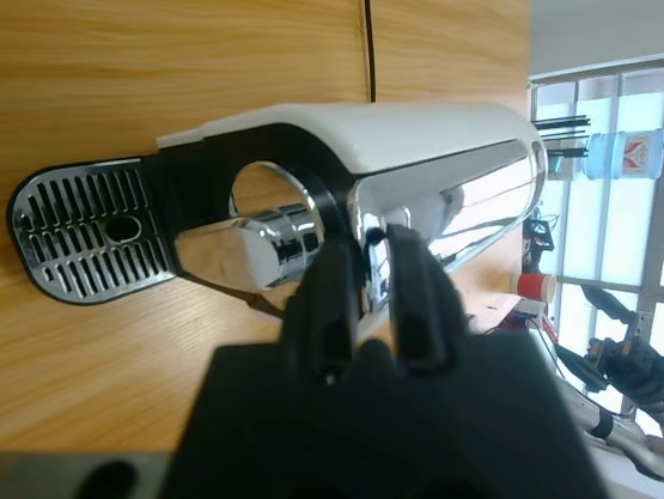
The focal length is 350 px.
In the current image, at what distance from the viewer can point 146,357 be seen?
0.282 metres

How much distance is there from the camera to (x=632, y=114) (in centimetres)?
141.4

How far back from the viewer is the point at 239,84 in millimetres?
310

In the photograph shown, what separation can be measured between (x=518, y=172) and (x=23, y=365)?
0.325 m

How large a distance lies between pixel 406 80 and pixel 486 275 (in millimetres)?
481

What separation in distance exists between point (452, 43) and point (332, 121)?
533 mm

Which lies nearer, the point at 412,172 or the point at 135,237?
the point at 412,172

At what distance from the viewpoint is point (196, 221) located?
0.218 m

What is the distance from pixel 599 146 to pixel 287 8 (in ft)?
5.134

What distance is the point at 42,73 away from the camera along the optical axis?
0.220m

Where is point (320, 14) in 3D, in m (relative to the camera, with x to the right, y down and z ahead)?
(-0.011, -0.233, 0.360)

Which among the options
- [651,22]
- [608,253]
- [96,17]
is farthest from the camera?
[608,253]

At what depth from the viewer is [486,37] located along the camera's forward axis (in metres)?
0.627

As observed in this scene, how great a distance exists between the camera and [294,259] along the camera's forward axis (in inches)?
5.15

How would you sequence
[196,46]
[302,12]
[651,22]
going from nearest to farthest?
[196,46], [302,12], [651,22]

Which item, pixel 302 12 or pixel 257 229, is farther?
pixel 302 12

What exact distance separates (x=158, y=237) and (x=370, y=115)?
0.580 ft

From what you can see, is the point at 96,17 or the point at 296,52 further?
the point at 296,52

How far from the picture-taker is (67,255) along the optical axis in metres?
0.219

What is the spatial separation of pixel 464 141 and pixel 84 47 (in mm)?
239

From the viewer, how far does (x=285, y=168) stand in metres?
0.137

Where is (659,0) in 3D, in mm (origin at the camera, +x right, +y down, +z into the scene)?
(1062, -812, 1053)

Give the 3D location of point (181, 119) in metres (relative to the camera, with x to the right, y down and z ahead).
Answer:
(-0.113, -0.098, 0.280)
